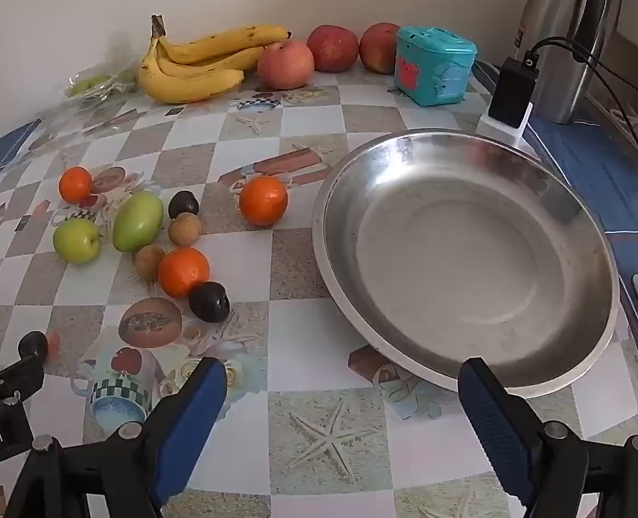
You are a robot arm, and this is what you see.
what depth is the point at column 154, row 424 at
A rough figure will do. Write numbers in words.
seven centimetres

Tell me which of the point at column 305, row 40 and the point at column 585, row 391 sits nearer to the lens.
the point at column 585, row 391

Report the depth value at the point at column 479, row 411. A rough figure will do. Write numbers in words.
eight centimetres

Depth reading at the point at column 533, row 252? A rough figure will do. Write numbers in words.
twenty-three centimetres

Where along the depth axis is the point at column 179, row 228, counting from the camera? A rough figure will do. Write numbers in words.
twenty-three centimetres

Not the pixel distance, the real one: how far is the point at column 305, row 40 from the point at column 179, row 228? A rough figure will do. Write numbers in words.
forty centimetres

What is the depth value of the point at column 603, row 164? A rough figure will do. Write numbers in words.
thirty-one centimetres

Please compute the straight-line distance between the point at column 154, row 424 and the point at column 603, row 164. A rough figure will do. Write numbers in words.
fifty centimetres

